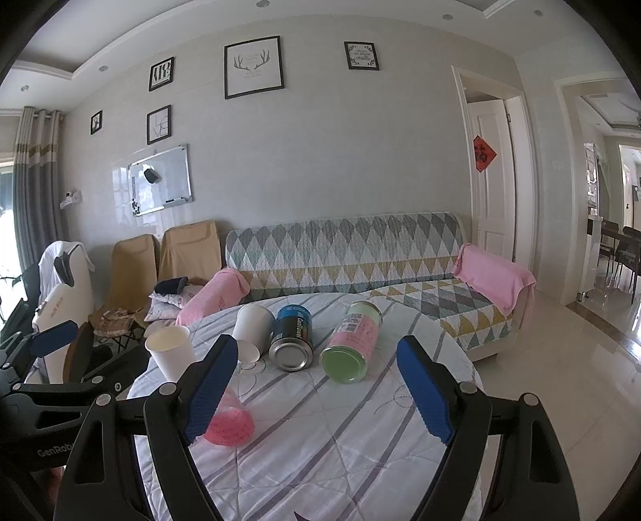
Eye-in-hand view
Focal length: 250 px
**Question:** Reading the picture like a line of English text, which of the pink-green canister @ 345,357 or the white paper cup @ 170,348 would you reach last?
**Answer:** the pink-green canister

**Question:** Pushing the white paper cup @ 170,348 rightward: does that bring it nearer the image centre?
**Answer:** yes

